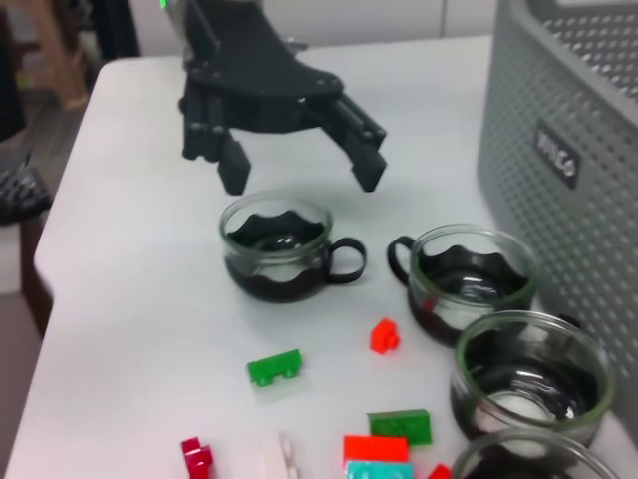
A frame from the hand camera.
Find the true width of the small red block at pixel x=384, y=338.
0.019 m
